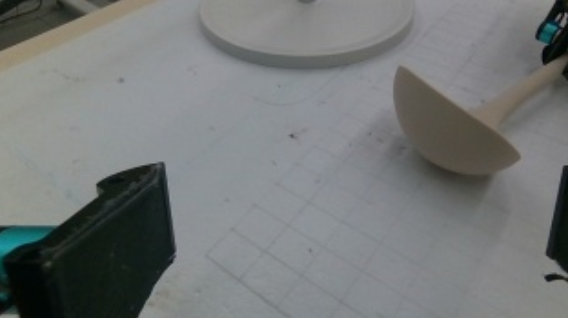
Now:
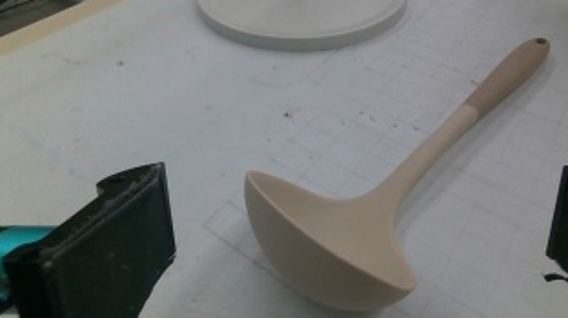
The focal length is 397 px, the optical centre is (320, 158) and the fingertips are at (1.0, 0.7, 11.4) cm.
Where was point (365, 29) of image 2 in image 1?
[371, 47]
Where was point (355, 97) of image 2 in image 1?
[363, 117]
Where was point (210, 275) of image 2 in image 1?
[212, 309]
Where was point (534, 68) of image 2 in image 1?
[546, 88]
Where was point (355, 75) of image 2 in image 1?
[362, 94]
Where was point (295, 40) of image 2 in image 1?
[300, 58]
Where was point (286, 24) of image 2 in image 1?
[291, 41]
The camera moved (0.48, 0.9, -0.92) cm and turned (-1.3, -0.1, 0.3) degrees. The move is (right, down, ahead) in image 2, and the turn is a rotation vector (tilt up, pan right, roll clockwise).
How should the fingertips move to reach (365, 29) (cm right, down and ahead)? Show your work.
Same point in image 1: (371, 47)
Lens distortion: small
Without the rotation = (371, 47) rotated by (1.3, 0.1, -0.3) degrees = (371, 37)
Shift in y = 37 - 29 = 8 px, too small to triangulate
Estimated depth ≈ 33.8 cm
Right of the camera = (x - centre x) × depth / focal length = (365 - 320) × 33.8 / 397 = 3.8 cm
Down from the camera = (y - centre y) × depth / focal length = (29 - 158) × 33.8 / 397 = -11.0 cm
Offset = (right, down, depth) - fingertips = (3.8, -11.0, 33.8) - (1.0, 0.7, 11.4) = (2.8, -11.7, 22.4) cm
Between the fingers? no
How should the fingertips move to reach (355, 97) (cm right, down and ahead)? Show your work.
Same point in image 1: (363, 117)
Lens distortion: small
Without the rotation = (363, 117) rotated by (1.3, 0.1, -0.3) degrees = (364, 108)
Shift in y = 108 - 97 = 11 px
Pixels from centre = 108 - 158 = -50 px
Depth = (focal length × move down - pixels from centre × move ahead) / shift = (397 × 0.9 - (-50) × (-0.92)) / 11 = (357.3 - 46) / 11 = 311.3 / 11 = 28.3 cm
Right of the camera = (x - centre x) × depth / focal length = (355 - 320) × 28.3 / 397 = 2.5 cm
Down from the camera = (y - centre y) × depth / focal length = (97 - 158) × 28.3 / 397 = -4.3 cm
Offset = (right, down, depth) - fingertips = (2.5, -4.3, 28.3) - (1.0, 0.7, 11.4) = (1.5, -5.0, 16.9) cm
Between the fingers? no
